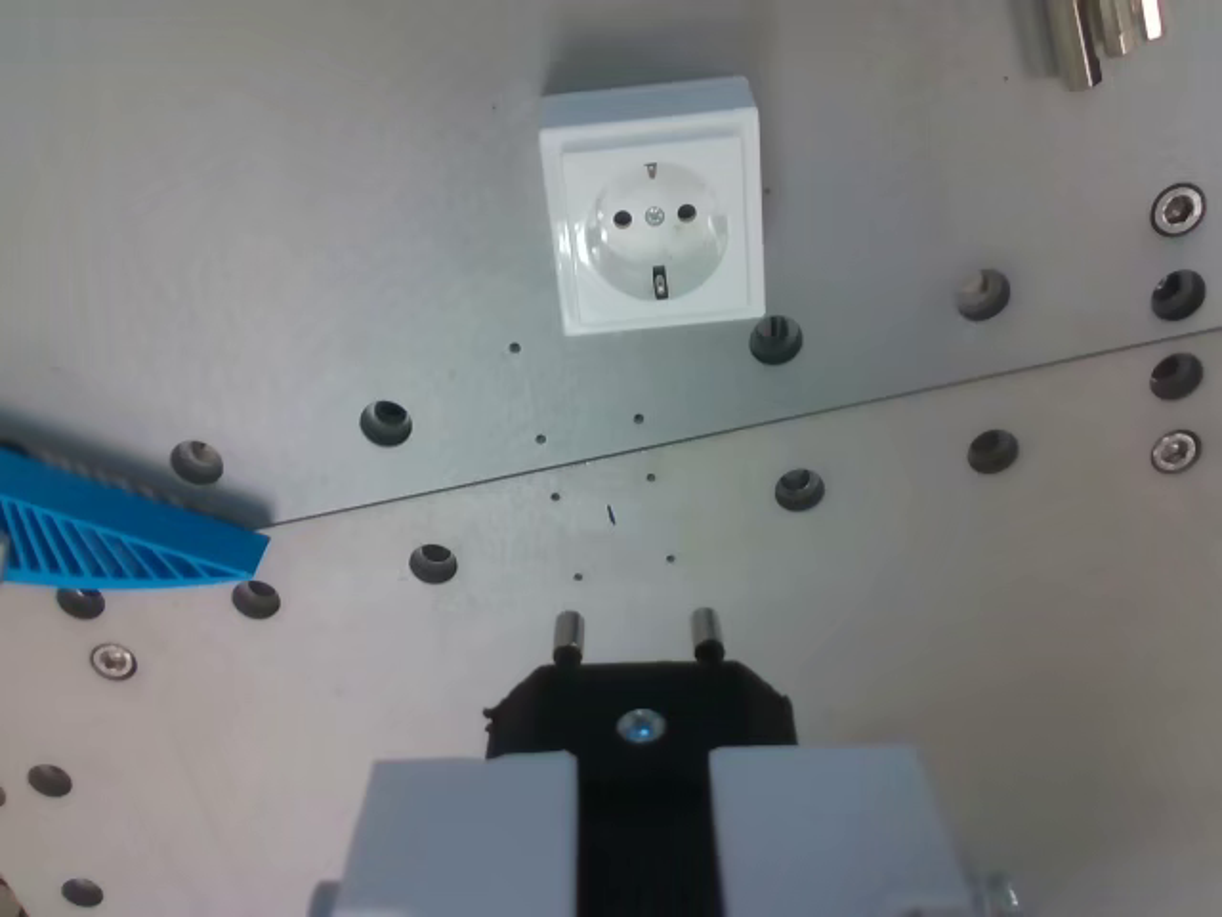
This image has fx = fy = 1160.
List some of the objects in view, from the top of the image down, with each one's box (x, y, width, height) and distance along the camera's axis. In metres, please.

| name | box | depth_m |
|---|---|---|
| metal cylindrical part | [1046, 0, 56, 92] | 0.347 |
| white power socket | [540, 78, 224, 256] | 0.337 |
| blue plastic part | [0, 449, 269, 141] | 0.392 |

